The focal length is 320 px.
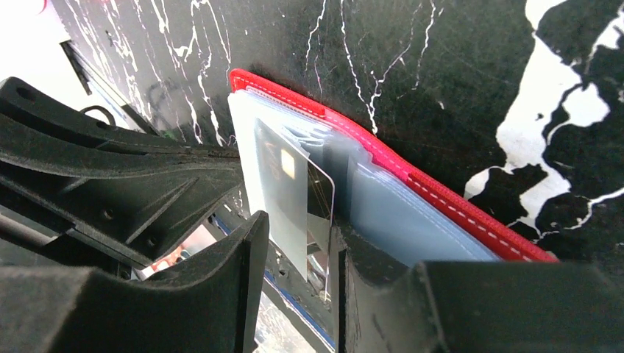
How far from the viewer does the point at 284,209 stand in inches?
6.05

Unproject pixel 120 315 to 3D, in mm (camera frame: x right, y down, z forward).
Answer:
(-25, 18, 41)

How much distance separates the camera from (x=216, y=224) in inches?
14.09

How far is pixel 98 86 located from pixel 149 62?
0.322m

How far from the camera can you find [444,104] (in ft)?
0.284

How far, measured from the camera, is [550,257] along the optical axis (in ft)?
0.270

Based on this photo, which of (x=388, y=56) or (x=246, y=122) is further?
(x=246, y=122)

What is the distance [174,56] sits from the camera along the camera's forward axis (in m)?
0.209

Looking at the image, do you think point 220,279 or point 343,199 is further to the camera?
point 343,199

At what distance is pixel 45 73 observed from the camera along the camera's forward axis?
1.686 ft

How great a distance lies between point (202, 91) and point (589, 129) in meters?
0.193

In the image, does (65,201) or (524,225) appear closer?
(524,225)

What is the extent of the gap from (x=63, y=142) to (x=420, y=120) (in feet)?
0.475

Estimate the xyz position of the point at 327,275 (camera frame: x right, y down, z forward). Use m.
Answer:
(0.008, 0.051, 0.169)

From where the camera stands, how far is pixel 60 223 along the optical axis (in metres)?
0.139

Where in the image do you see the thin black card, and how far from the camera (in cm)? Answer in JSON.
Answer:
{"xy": [294, 198], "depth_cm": 14.1}

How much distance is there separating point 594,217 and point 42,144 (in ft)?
0.608

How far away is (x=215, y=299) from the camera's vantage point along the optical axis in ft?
0.230
